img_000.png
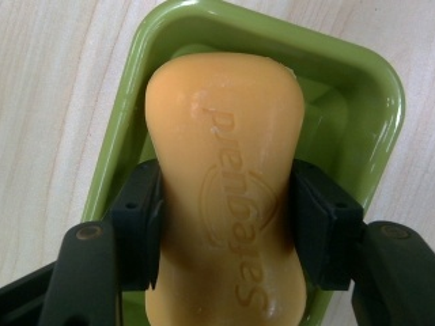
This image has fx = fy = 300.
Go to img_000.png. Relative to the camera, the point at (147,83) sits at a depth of 10.0 cm.
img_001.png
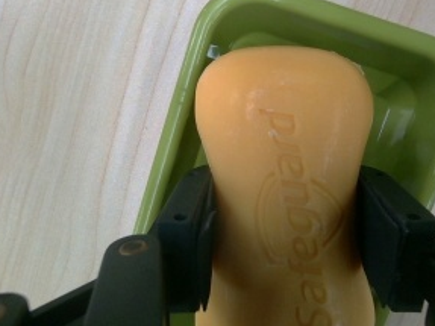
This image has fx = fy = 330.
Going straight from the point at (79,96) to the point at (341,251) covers 12.7 cm.
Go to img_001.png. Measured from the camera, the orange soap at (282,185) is 7.3 cm away.
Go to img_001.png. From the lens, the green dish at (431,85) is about 10.2 cm away.
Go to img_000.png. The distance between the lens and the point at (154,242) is 7.5 cm.
